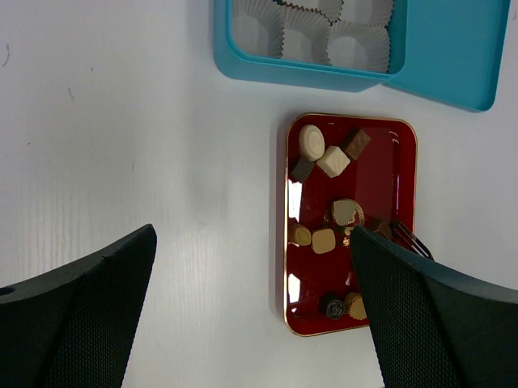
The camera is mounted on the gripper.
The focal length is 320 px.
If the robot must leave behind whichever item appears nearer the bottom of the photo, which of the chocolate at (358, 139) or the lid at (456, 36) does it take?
the lid
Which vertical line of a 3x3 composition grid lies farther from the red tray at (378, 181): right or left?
left
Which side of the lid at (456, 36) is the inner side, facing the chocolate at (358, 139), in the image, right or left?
left
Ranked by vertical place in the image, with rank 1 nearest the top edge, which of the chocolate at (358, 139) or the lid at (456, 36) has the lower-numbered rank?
the lid
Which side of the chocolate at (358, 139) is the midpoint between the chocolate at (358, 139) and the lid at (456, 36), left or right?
right
